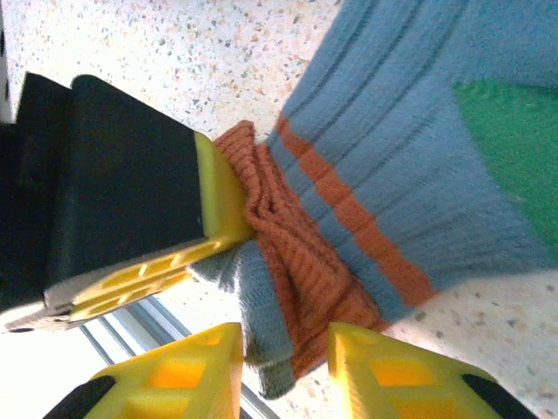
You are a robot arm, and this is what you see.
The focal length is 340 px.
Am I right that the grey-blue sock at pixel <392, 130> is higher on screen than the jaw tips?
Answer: Yes.
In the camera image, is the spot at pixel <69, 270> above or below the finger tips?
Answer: Above.
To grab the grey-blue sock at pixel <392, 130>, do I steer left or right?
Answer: Right.
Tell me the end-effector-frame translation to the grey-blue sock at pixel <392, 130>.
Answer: 1.2 inches to the right; 2.0 inches up; 1.2 inches forward.
